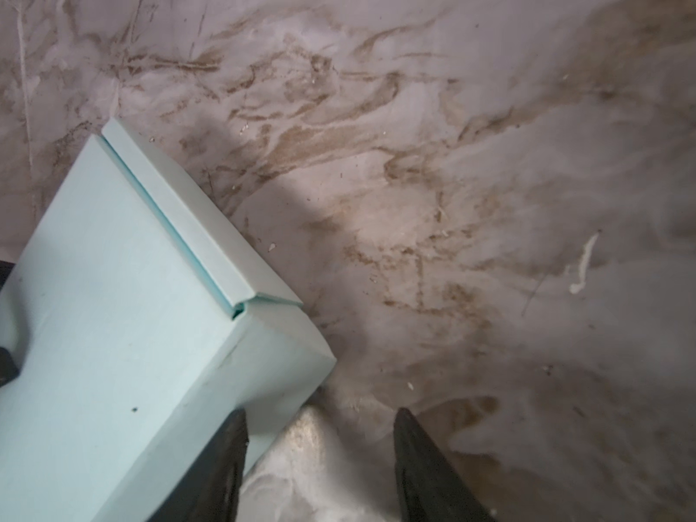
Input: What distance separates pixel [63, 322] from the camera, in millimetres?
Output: Around 100 millimetres
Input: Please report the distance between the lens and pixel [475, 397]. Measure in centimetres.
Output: Around 10.1 centimetres
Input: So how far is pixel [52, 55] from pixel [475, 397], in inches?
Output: Around 13.4 inches
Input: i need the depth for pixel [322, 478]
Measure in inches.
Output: Around 4.4 inches
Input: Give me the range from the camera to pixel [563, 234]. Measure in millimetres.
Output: Around 100 millimetres
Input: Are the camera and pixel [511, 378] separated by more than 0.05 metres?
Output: Yes
